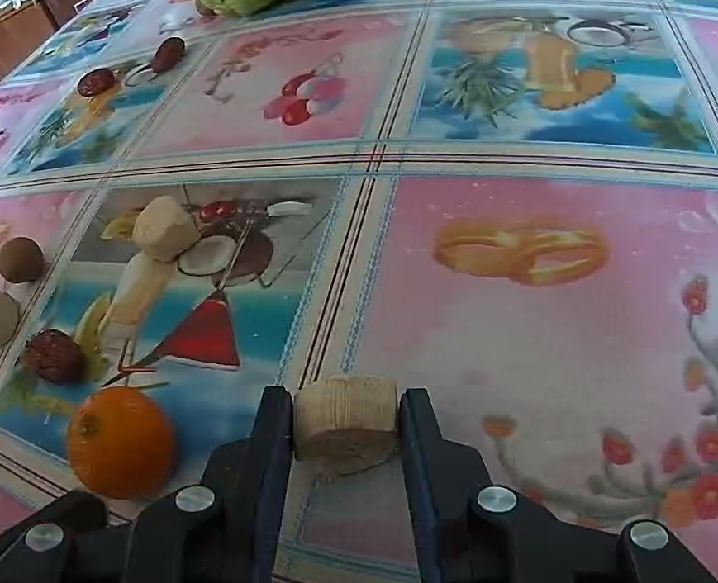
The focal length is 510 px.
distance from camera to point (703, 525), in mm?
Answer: 93mm
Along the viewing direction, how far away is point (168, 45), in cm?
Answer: 29.7cm
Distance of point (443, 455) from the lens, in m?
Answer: 0.094m
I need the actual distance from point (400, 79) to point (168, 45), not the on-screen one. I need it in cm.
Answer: 17.8cm
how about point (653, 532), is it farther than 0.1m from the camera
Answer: No
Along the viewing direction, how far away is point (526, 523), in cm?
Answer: 7.3cm
